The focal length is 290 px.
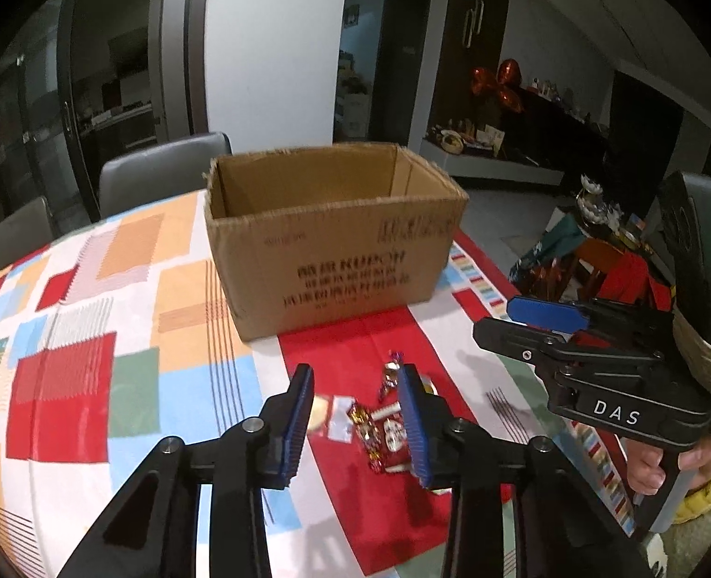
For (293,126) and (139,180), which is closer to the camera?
(139,180)

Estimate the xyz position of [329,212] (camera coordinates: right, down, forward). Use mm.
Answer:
(-19, -58, 210)

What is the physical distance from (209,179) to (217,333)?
168mm

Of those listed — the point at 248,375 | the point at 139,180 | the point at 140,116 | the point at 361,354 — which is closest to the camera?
the point at 248,375

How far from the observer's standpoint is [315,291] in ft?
0.88

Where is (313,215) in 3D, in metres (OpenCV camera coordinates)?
(-0.031, -0.055, 0.206)

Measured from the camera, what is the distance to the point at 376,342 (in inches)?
12.13

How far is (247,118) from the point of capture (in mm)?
1073

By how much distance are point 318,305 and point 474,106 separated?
2735 millimetres

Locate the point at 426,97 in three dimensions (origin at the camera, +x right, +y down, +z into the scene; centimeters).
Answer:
(62.6, -171.4, 209.2)

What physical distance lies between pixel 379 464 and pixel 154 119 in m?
1.71

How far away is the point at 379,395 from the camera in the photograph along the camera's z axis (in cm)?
25.5

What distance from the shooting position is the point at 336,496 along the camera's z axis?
192 millimetres

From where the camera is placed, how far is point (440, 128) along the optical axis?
6.891 ft

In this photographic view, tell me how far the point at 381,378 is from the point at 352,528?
5.86 inches

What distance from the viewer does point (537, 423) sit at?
243 mm

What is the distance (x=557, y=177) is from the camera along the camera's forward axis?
260.2 centimetres

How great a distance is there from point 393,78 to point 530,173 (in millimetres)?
1789

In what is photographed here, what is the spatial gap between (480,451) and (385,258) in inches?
8.52

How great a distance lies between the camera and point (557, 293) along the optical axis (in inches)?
20.89

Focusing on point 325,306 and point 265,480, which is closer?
point 265,480

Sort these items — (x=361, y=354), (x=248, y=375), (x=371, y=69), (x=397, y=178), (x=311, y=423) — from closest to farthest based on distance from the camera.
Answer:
(x=311, y=423) → (x=248, y=375) → (x=361, y=354) → (x=397, y=178) → (x=371, y=69)

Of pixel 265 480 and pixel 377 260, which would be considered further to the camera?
pixel 377 260
